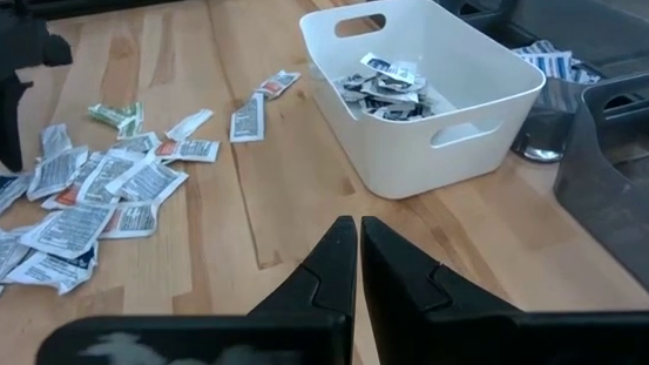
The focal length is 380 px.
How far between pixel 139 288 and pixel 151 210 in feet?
0.219

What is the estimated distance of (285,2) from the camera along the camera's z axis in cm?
61.2

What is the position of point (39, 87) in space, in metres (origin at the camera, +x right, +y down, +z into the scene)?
(-0.339, -0.113, 0.453)

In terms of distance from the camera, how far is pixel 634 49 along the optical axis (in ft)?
1.075

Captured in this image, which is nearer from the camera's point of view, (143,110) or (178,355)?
(178,355)

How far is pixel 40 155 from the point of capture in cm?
36.0

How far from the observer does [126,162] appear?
0.334 metres

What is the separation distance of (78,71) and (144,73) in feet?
0.310

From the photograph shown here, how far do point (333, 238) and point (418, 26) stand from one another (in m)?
0.365

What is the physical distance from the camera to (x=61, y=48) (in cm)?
34.7

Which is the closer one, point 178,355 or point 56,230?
point 178,355

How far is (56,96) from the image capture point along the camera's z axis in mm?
435

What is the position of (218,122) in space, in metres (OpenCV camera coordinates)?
(-0.105, -0.060, 0.384)

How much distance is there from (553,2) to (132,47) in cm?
52.1

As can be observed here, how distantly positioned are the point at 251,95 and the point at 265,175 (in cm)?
12.9

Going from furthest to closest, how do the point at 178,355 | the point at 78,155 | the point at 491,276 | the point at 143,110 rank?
1. the point at 143,110
2. the point at 78,155
3. the point at 491,276
4. the point at 178,355

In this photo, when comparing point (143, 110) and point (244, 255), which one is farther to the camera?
point (143, 110)

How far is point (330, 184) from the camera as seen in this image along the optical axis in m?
0.316

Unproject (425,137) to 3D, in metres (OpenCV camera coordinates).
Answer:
(0.066, -0.029, 0.250)

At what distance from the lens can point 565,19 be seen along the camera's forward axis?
15.13 inches

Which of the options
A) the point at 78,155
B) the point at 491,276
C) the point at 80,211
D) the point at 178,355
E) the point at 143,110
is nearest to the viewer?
the point at 178,355

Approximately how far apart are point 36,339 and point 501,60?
37.5 centimetres

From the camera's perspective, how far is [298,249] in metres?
0.272
